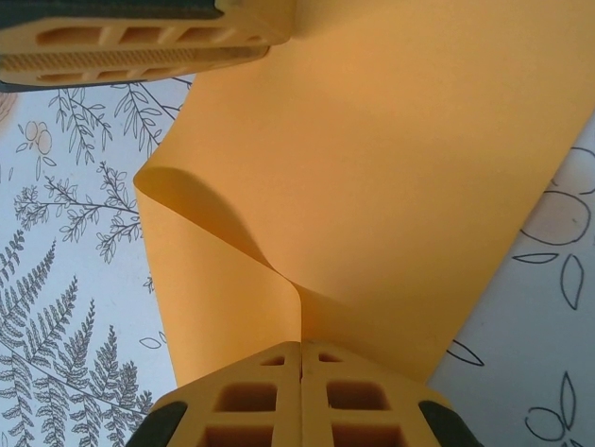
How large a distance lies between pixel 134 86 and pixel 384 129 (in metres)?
0.088

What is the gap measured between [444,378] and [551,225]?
4.0 cm

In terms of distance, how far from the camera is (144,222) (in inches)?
4.62

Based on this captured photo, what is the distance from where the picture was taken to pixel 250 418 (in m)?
0.060

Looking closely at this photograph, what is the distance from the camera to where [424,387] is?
2.69 inches

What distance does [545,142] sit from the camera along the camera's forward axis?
0.241 ft

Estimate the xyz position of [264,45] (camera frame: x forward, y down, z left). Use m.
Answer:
(0.097, -0.047, 0.009)

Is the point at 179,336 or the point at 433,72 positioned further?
the point at 179,336

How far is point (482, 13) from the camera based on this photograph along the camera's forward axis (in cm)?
7.8

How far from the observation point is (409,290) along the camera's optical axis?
0.277 ft

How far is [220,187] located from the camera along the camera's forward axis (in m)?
0.108

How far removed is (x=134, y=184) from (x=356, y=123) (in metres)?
0.074

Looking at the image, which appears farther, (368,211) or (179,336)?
(179,336)

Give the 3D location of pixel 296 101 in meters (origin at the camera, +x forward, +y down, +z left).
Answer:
(0.097, -0.032, 0.000)

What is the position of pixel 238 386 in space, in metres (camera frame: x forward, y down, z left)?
(0.072, 0.031, 0.011)

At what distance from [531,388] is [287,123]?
0.082 metres

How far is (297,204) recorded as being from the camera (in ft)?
0.317

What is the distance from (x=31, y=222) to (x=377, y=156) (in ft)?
0.467

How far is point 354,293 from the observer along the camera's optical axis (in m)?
0.090
